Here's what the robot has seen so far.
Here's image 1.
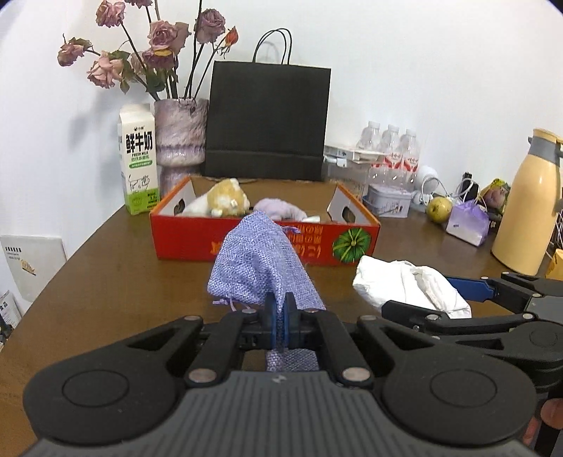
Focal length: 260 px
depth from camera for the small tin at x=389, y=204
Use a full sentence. The camera sees the small tin at x=389, y=204 at a depth of 597mm.
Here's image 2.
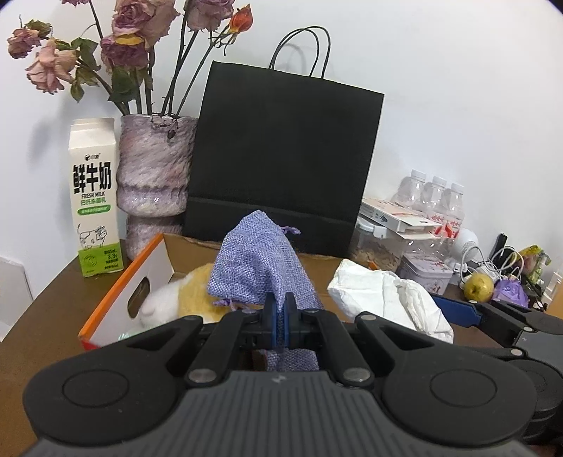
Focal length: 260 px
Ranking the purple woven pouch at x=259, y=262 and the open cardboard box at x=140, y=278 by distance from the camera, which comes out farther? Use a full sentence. Of the pair the purple woven pouch at x=259, y=262 and the open cardboard box at x=140, y=278, the one farther out is the open cardboard box.
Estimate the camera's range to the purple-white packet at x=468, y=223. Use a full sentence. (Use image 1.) The scene depth at the purple-white packet at x=468, y=223 is 504mm.
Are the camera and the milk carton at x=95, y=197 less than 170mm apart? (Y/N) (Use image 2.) N
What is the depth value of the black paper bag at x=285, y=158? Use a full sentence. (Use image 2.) From the look of it, the black paper bag at x=285, y=158 is 354mm from the camera.
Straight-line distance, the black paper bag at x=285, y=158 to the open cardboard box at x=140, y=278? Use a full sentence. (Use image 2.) Between the black paper bag at x=285, y=158 and the open cardboard box at x=140, y=278, the distance is 247mm.
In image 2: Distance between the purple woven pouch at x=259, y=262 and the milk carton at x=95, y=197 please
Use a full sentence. The purple woven pouch at x=259, y=262 and the milk carton at x=95, y=197 are 283mm apart.
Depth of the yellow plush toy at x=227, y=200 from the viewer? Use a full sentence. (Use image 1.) The picture puts the yellow plush toy at x=227, y=200 at a depth of 375mm.
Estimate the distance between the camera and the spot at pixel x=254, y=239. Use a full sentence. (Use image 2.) Seen from the camera, the spot at pixel x=254, y=239 lies at a depth of 190mm.
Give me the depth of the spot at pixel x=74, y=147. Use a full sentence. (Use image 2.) Seen from the camera, the spot at pixel x=74, y=147 lies at a depth of 253mm.
